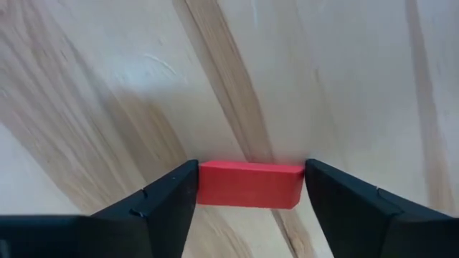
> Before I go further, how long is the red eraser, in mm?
44 mm
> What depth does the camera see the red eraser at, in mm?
97 mm
